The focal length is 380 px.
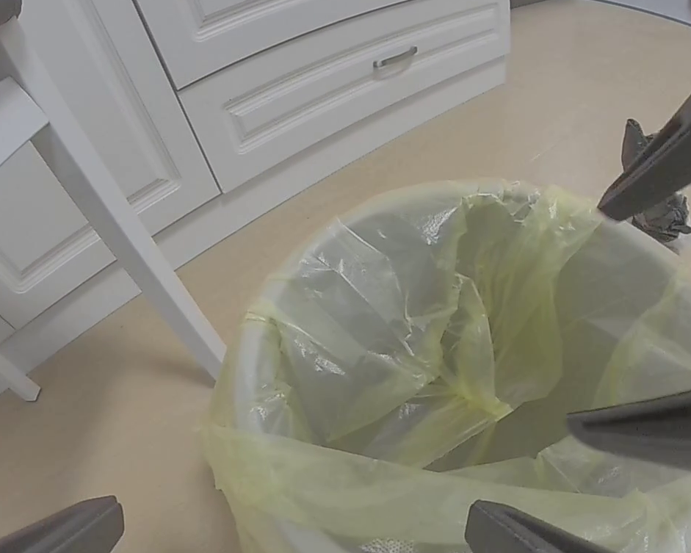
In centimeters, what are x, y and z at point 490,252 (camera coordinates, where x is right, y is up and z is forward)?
(9.2, 1.6, 24.0)

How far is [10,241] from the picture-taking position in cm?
40.4

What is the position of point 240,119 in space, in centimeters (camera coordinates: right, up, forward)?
(-15.5, 24.5, 55.5)

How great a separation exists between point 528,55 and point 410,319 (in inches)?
49.11

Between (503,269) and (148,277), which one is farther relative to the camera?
(148,277)

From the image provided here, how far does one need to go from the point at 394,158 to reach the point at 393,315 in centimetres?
57.2

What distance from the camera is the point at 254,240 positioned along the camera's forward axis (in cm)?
63.5

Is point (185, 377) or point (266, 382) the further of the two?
point (185, 377)

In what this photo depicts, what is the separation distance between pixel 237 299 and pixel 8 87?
0.417 m

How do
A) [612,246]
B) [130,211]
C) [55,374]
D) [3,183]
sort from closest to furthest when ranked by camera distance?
1. [612,246]
2. [130,211]
3. [3,183]
4. [55,374]

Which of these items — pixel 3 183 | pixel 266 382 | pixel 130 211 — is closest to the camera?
pixel 266 382

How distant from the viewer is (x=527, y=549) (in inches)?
2.44

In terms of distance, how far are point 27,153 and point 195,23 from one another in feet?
0.909

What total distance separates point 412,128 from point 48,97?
73.3 centimetres

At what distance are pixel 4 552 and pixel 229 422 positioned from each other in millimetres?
114

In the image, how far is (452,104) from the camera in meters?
0.849

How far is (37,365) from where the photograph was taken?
0.510m

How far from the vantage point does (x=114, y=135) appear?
0.444m

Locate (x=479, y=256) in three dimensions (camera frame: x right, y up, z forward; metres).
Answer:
(0.086, 0.014, 0.242)

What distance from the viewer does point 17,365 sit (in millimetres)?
483

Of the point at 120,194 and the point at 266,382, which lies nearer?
the point at 266,382

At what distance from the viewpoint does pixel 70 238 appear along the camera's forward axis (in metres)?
0.465

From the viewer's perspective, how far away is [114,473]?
369 mm
